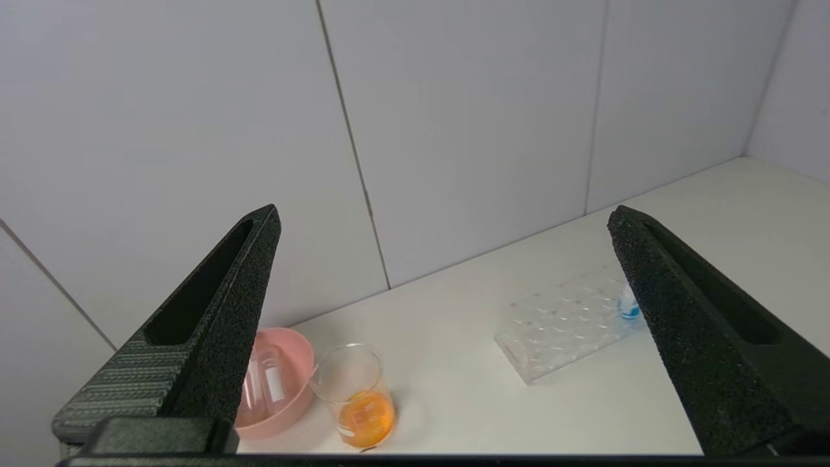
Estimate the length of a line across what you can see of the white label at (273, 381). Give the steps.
Actual size ~ 4.4 cm
Endpoints: (271, 368), (278, 400)
Size in the image = sqrt((278 - 271)**2 + (400 - 368)**2) = 33 px
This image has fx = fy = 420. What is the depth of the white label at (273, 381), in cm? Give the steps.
Depth = focal length * actual size / size in the image = 420 * 4.4 / 33 = 56.0 cm
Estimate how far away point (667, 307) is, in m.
0.093
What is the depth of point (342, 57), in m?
0.491
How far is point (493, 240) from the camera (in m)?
0.741
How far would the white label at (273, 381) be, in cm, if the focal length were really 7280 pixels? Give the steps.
Depth = focal length * actual size / size in the image = 7280 * 4.4 / 33 = 970.7 cm
